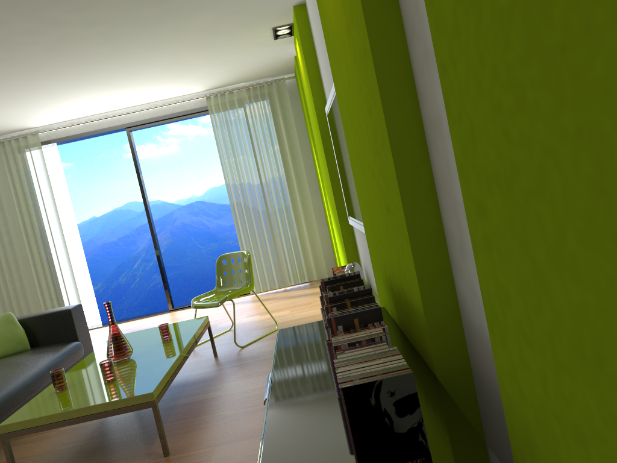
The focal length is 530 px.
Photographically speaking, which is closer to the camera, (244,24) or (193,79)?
(244,24)

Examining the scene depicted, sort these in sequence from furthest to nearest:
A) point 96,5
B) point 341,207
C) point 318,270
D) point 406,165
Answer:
1. point 318,270
2. point 341,207
3. point 96,5
4. point 406,165

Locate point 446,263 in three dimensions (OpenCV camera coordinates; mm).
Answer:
(392, 90, 1514)

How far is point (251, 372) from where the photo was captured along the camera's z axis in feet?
12.5

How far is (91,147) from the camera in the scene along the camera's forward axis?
12.4m

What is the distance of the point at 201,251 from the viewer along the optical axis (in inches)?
514

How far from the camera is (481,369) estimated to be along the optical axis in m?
1.43

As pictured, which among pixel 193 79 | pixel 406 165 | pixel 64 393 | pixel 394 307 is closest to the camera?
pixel 406 165

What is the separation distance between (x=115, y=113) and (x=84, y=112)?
1.53ft

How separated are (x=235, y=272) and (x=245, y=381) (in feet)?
4.94

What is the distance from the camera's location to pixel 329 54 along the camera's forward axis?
248 cm

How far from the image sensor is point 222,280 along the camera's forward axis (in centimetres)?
505

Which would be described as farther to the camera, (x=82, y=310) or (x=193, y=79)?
(x=193, y=79)

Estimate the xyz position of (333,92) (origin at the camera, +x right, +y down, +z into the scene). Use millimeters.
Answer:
(156, -865, 3327)

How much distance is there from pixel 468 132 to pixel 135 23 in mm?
3698

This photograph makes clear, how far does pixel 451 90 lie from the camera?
87cm

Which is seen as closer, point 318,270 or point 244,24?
point 244,24

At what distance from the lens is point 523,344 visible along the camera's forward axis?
790 millimetres

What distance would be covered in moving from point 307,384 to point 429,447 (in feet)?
2.17

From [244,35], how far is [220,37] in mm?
227

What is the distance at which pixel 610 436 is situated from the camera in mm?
587

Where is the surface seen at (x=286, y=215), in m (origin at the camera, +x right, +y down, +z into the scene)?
(-0.28, -0.20, 6.74)

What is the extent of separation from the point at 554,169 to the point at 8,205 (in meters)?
7.31
